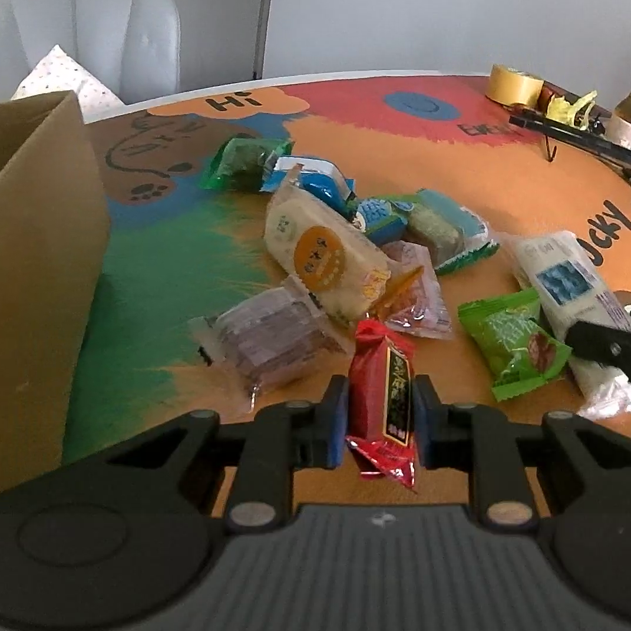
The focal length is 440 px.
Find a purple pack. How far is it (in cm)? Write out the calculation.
Location: (274, 341)
Edge pixels: (246, 299), (294, 379)
Size in pixels = √((294 − 246)² + (379 − 299)²) = 93 px
True size ≈ 4.0 cm
Depth = focal length × true size / size in pixels = 440 × 4.0 / 93 = 18.9 cm
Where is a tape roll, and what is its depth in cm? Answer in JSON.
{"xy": [516, 85], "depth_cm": 55.9}
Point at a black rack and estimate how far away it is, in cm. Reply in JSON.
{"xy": [581, 144], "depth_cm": 50.7}
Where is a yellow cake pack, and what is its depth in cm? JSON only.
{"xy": [321, 258], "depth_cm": 21.0}
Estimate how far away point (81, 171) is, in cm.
15.3
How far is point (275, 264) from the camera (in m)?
0.242
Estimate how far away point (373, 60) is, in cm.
132.1
